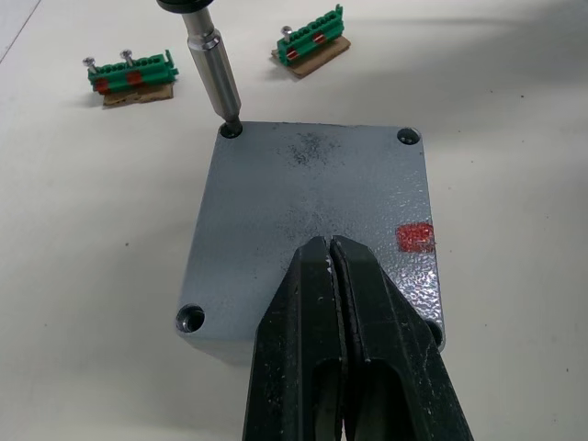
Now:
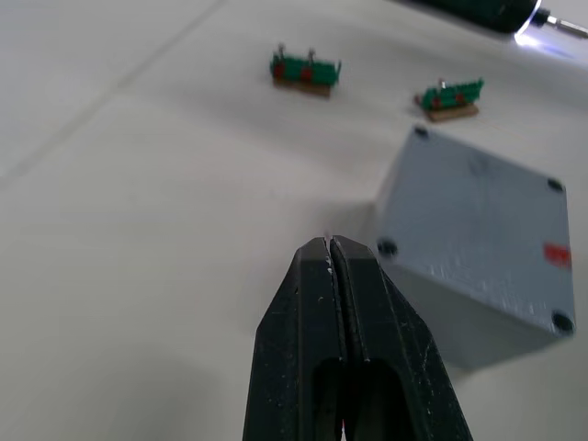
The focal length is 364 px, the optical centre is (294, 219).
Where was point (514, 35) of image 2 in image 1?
out of view
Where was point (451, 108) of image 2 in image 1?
[316, 53]
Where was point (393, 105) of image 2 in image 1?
[248, 75]
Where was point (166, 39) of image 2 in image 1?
out of view
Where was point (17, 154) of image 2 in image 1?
out of view
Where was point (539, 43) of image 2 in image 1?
out of view
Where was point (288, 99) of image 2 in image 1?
[124, 117]
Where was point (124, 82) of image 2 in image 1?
out of view
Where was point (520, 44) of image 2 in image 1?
out of view
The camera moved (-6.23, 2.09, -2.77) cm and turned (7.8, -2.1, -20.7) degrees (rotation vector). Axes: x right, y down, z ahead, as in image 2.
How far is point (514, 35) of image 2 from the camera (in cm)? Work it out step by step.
In image 1: out of view, so can't triangulate
Depth by eye ~ 35.5 cm
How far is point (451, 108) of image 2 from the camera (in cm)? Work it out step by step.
In image 1: (316, 53)
Lens distortion: small
Without the rotation = (316, 53) rotated by (-7.8, 2.1, 20.7) degrees = (374, 128)
Disparity in x = 374 - 451 = -77 px
Pixels from centre = 374 - 294 = 80 px
Depth = (focal length * move right - pixels from centre * move ahead) / disparity = (364 * (-6.23) - 80 * (-2.77)) / (-77) = (-2267.72 - (-221.6)) / (-77) = -2046.12 / (-77) = 26.6 cm
